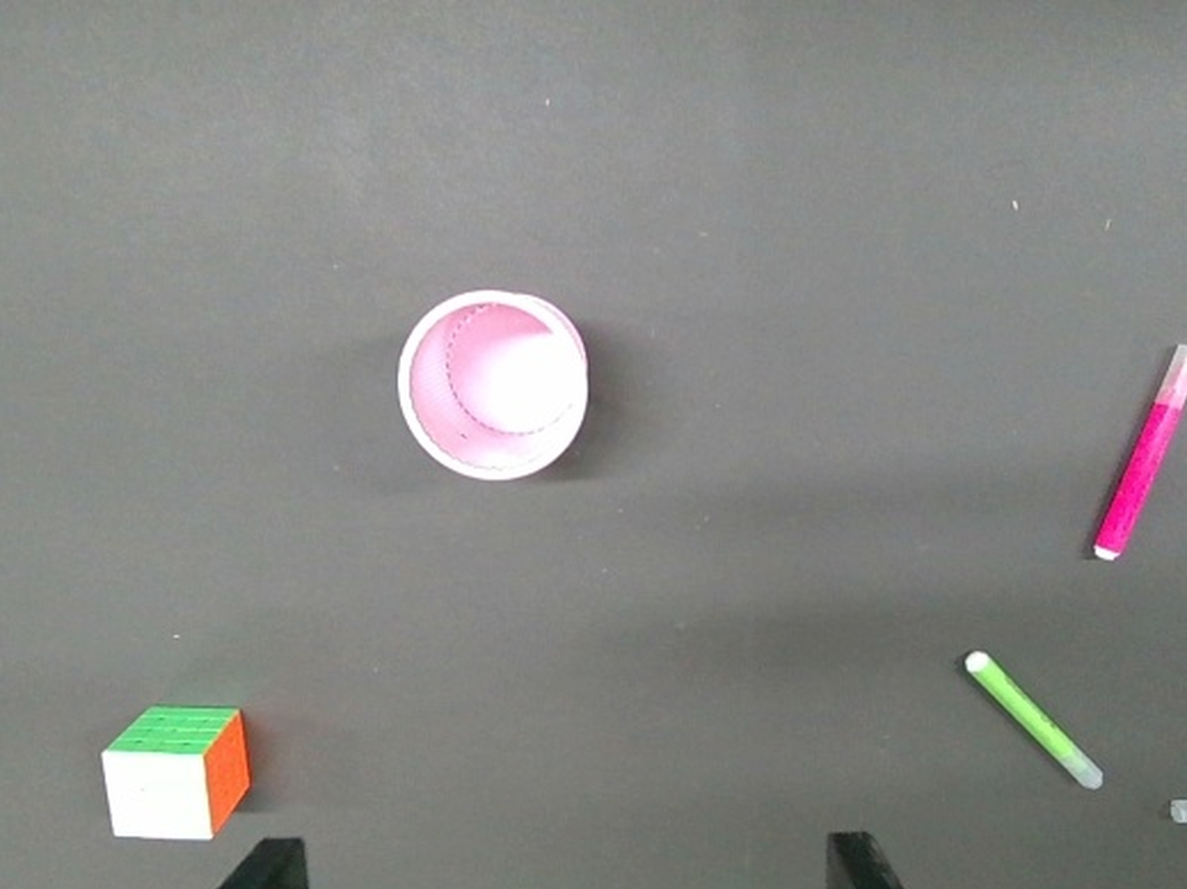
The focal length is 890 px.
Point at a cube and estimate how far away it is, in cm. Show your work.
Location: (174, 771)
Endpoints: (174, 707), (174, 837)
Span in pixels = 837 - 707 = 130 px
Real span: about 8.3 cm
Depth = focal length * real span / span in pixels = 890 * 8.3 / 130 = 56.8 cm
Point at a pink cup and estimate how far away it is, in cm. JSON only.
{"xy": [495, 371], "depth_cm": 51.8}
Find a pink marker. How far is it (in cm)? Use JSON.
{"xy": [1160, 423], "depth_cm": 52.0}
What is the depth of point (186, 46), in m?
0.47
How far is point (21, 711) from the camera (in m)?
0.58
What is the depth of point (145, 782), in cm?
53.4
